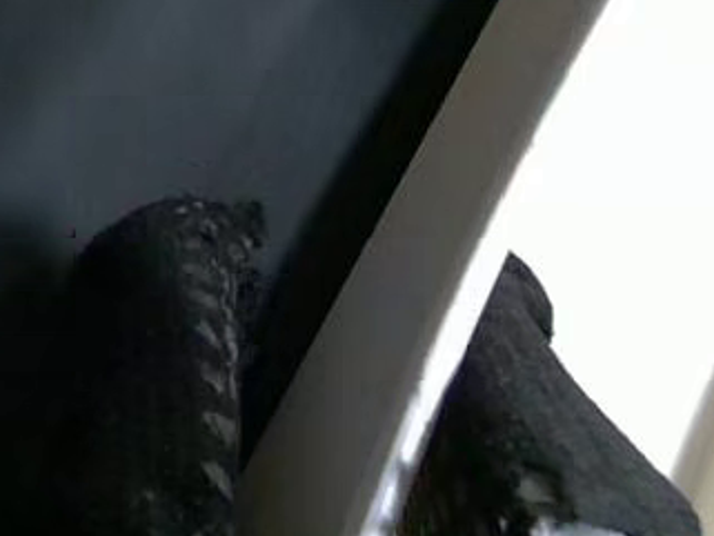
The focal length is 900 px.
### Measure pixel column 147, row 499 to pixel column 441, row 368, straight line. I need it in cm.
2.3 cm

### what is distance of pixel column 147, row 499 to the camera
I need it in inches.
2.3 in

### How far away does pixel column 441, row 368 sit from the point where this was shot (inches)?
2.7 in

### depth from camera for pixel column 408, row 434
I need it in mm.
74 mm

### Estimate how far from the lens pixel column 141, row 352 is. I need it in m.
0.061 m

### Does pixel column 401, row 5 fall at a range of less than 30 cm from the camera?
yes

